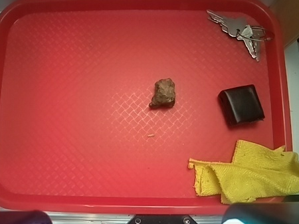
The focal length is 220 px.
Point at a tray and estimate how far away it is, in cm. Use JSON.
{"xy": [128, 200], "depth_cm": 28.6}
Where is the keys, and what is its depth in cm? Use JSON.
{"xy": [240, 29], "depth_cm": 30.5}
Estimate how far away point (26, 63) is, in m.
0.307
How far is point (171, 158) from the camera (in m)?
0.298
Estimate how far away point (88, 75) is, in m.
0.305
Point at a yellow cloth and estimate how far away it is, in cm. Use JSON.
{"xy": [252, 175], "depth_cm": 27.5}
